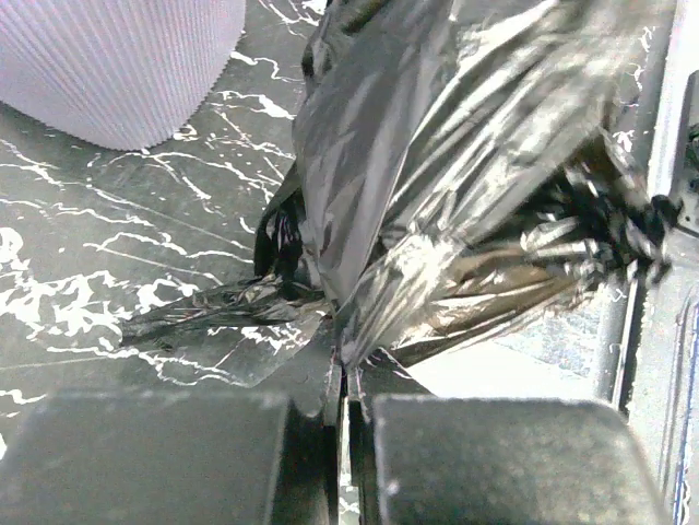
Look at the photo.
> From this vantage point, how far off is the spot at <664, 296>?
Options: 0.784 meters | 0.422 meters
0.422 meters
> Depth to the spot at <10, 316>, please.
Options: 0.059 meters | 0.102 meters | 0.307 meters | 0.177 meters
0.307 meters
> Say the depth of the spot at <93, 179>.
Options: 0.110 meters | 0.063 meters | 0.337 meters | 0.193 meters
0.337 meters
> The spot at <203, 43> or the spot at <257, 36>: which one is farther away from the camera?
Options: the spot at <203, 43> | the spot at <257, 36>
the spot at <257, 36>
